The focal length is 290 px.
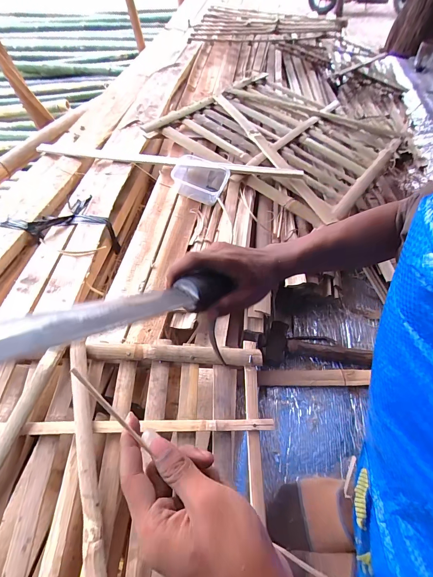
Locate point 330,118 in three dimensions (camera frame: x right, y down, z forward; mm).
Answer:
(308, -460, 779)

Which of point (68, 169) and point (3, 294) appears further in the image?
point (68, 169)

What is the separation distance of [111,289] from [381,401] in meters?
0.39

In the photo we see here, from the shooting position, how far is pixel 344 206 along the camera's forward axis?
0.60 m

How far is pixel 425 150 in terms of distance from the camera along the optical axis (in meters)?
0.86

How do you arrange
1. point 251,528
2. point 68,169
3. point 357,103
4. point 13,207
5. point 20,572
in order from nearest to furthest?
point 251,528 < point 20,572 < point 13,207 < point 68,169 < point 357,103

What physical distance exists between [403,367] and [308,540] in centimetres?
30.2

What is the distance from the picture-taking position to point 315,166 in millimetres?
666

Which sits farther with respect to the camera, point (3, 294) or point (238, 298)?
point (3, 294)

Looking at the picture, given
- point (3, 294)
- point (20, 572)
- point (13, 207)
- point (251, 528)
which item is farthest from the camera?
point (13, 207)

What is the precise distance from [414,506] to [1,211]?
0.72 meters

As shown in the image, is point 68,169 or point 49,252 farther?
point 68,169

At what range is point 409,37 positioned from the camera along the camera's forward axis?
124.3 centimetres

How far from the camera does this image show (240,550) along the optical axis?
16.9cm

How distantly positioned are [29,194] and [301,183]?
549 millimetres

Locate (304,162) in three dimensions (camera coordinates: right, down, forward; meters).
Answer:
(0.203, -0.291, 0.668)

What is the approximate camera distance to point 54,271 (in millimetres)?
472

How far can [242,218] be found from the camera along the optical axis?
22.19 inches

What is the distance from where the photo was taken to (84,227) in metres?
0.53

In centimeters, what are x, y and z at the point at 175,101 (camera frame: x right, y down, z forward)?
(-12.1, -54.6, 84.1)

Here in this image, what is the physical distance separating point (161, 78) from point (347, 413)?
106.6 cm

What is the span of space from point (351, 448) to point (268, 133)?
694 millimetres

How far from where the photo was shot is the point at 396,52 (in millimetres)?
1256
